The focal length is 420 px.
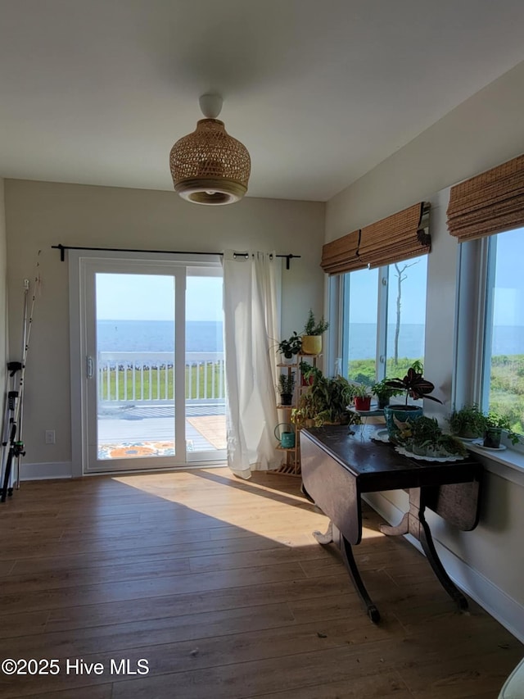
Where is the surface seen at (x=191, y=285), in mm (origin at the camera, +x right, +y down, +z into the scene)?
(-627, -565, 3740)

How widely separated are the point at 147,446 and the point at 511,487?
9.29 feet

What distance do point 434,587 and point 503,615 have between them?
326 mm

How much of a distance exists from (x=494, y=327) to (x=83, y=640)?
7.60ft

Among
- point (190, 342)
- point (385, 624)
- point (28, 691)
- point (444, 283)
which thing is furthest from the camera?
point (190, 342)

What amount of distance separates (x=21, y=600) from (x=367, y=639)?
1.57 meters

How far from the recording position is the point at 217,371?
3.83 meters

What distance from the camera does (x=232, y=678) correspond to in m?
1.56

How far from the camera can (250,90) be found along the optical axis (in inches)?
78.3

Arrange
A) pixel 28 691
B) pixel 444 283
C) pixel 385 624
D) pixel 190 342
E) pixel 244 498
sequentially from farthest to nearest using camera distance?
pixel 190 342 → pixel 244 498 → pixel 444 283 → pixel 385 624 → pixel 28 691

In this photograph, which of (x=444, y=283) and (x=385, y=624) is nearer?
(x=385, y=624)

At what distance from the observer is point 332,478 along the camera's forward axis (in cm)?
208

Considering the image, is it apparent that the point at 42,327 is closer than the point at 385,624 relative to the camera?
No

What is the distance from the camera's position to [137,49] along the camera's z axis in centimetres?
169

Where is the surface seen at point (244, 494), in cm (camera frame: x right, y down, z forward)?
(-13, 111, 323)

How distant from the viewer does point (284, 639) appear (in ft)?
5.76

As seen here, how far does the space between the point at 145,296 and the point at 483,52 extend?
2.80m

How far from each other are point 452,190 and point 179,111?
1460 millimetres

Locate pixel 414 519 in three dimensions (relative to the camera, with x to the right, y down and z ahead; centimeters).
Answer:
(82, 91, 226)

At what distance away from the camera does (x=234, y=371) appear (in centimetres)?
364

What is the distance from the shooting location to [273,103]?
212cm

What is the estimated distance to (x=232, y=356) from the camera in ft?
11.9

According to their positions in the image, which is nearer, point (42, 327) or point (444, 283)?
point (444, 283)
